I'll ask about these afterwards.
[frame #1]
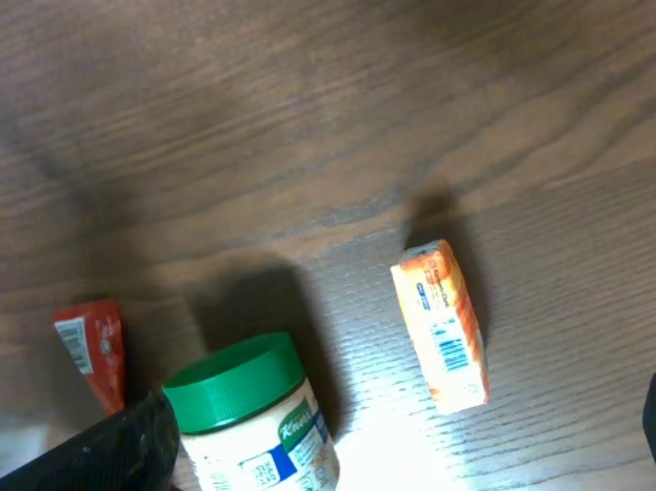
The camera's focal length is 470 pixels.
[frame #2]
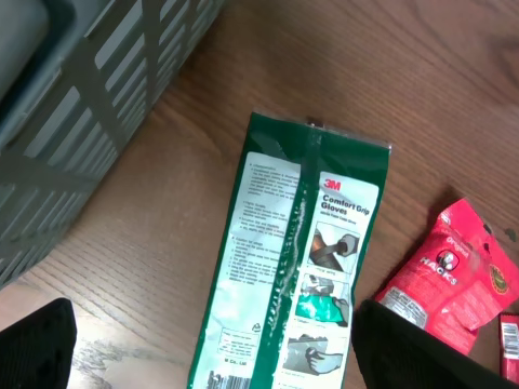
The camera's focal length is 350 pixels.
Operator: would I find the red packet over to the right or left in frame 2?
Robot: Right.
